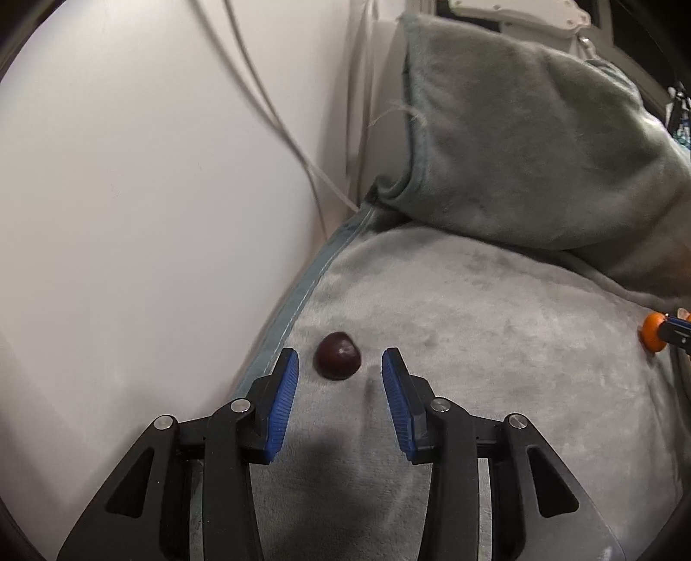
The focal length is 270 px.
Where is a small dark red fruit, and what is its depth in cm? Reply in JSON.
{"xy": [338, 355], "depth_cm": 12.2}
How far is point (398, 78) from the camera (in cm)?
14.4
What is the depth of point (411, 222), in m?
0.213
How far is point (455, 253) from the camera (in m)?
0.199
